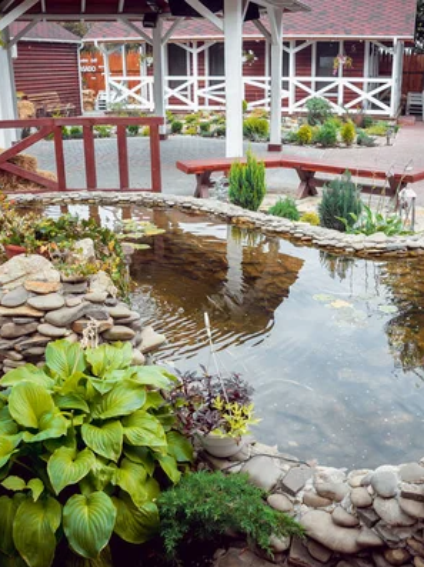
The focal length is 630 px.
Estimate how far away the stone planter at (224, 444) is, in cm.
328.5
